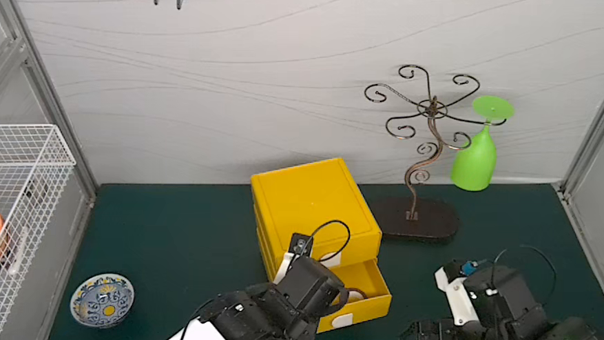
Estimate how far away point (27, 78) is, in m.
1.000
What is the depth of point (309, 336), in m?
0.702
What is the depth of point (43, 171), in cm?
73.5
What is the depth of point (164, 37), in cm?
96.9
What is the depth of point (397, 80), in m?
0.984
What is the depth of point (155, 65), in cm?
102.1
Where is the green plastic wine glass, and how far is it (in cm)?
(474, 158), 96.6 cm
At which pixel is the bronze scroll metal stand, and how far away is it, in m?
(409, 216), 1.154 m
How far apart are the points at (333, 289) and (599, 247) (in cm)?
86.4
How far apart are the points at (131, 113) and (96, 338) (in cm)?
49.1
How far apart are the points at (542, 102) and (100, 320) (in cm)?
102.8
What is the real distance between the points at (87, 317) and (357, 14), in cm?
77.9
